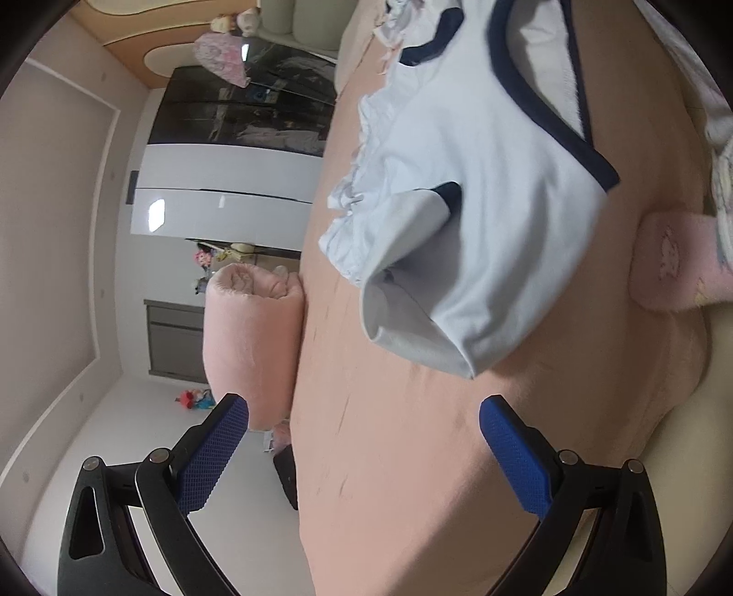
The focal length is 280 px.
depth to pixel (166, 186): 164 centimeters.
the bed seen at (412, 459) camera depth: 18 centimeters.
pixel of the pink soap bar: No pink soap bar visible.
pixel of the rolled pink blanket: (252, 339)
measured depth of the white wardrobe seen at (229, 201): 183 centimeters.
